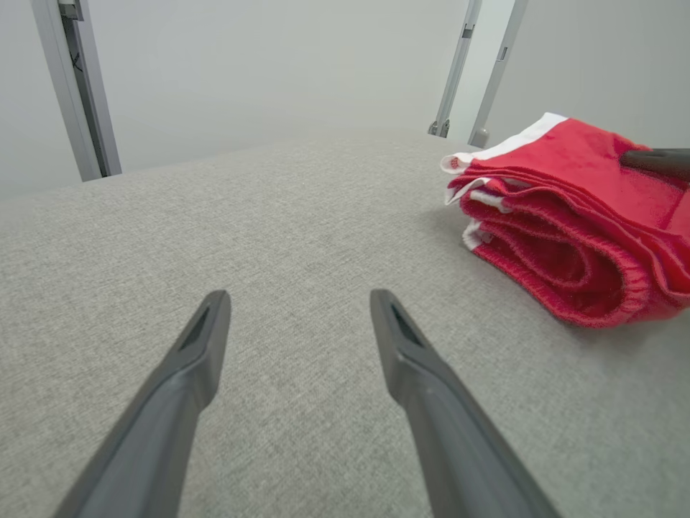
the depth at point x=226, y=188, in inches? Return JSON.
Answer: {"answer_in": 11.2}
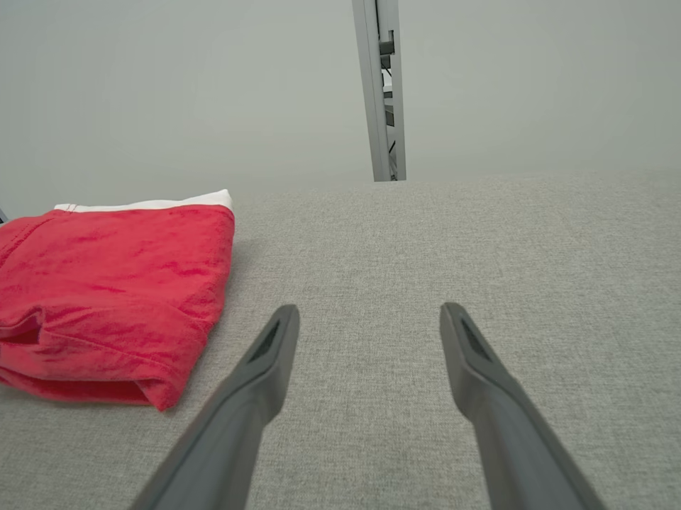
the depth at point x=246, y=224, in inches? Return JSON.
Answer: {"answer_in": 14.0}
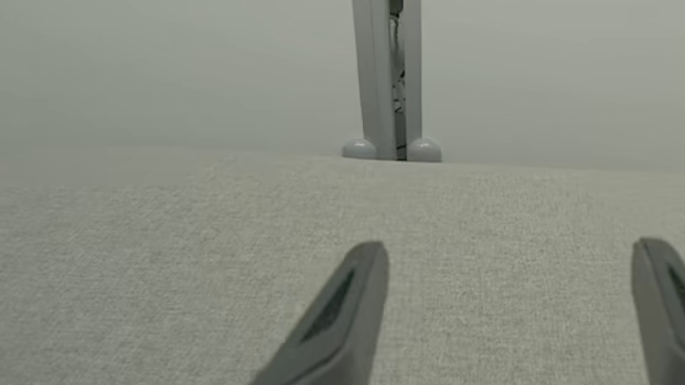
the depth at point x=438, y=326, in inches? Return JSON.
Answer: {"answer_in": 10.0}
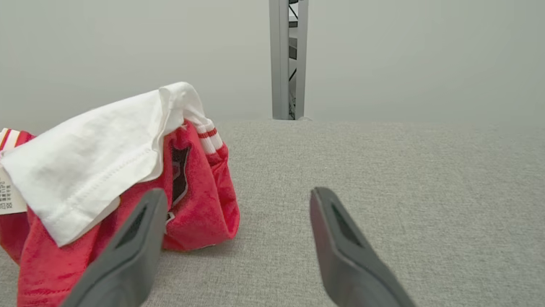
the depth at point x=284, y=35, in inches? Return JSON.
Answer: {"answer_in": 27.0}
